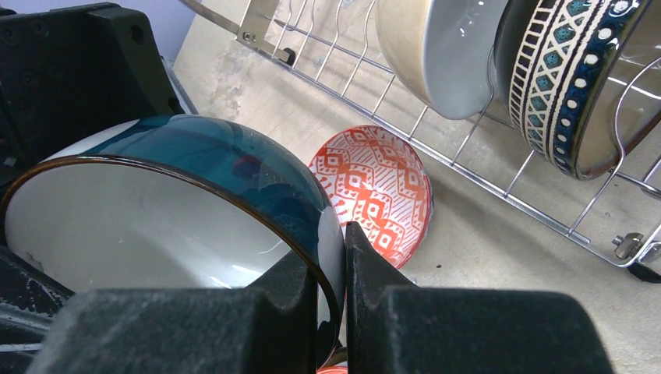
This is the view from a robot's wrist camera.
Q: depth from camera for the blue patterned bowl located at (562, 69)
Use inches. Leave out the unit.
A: 4.4
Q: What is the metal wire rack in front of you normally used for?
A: It is used to hold dishes upright while they dry or are stored.
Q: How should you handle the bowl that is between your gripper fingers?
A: Grip it firmly but gently, without dropping it.
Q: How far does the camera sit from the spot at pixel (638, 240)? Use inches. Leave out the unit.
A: 7.6
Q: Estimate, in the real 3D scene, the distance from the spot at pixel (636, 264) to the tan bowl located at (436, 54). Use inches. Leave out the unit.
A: 6.5
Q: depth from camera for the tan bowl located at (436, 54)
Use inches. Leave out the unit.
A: 6.1
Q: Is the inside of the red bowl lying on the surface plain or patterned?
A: Patterned
